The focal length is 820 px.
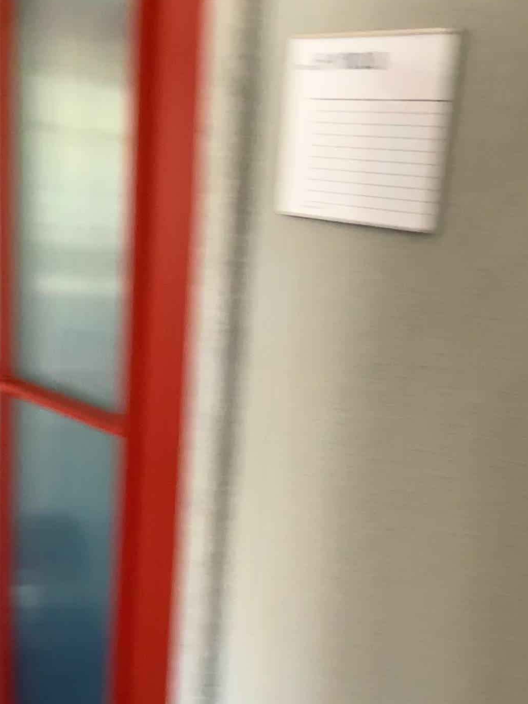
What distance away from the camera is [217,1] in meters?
1.04

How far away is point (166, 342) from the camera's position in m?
1.27

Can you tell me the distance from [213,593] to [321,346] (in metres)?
0.42

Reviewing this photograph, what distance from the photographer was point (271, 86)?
101cm

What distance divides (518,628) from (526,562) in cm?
8

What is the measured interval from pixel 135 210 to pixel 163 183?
0.21 feet

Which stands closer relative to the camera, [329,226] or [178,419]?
[329,226]

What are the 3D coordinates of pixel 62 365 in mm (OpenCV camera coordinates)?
(-387, 26, 1586)

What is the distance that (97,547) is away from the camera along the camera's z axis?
1.58 metres

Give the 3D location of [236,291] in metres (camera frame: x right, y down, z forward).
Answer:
(-0.04, -0.08, 1.08)

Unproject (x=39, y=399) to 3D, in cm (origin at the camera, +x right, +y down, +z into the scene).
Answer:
(-44, 9, 161)

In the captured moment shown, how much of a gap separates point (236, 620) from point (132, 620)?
343mm

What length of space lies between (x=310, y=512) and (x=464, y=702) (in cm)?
29

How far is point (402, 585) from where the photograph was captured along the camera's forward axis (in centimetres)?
99

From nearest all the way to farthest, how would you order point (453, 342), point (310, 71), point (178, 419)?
point (453, 342)
point (310, 71)
point (178, 419)

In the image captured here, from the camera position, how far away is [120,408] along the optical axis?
53.3 inches

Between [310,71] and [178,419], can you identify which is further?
[178,419]

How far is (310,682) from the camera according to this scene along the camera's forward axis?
1.11 meters

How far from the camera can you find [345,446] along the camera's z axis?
3.35 ft

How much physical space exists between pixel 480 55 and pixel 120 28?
1.57m

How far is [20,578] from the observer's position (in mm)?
1757

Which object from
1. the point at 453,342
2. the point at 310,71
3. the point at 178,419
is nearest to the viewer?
the point at 453,342

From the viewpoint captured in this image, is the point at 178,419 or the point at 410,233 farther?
the point at 178,419
